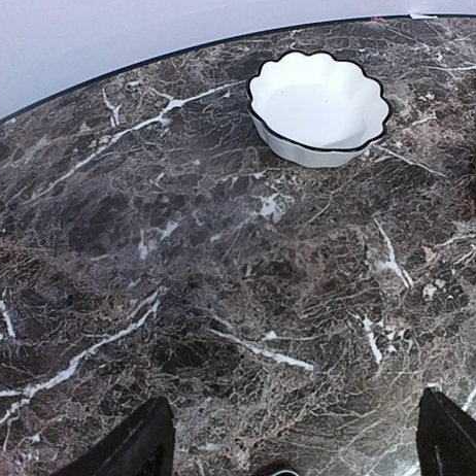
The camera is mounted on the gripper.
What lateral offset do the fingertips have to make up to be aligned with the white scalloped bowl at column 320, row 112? 3.0 cm right.
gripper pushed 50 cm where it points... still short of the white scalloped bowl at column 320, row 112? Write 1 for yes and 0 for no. 0
